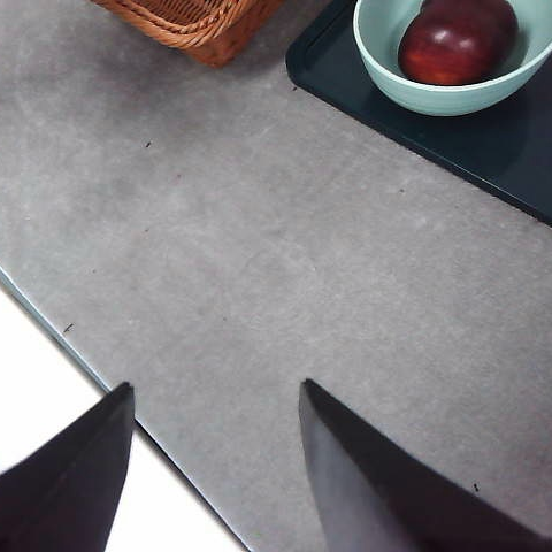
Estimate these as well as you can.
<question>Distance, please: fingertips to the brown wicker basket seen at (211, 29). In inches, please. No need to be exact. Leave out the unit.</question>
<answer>12</answer>
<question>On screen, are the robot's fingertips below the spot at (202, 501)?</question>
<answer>no</answer>
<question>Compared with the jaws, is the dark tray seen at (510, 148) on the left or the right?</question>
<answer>right</answer>
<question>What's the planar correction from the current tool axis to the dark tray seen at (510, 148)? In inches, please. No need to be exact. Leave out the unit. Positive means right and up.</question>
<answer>7, 1</answer>
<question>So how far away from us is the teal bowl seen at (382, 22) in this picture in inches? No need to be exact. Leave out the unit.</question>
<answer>14</answer>
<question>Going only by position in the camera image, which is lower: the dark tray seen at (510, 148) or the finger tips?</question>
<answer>the finger tips</answer>
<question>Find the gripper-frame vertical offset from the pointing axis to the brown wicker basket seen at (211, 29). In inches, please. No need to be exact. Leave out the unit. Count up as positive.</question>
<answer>4</answer>
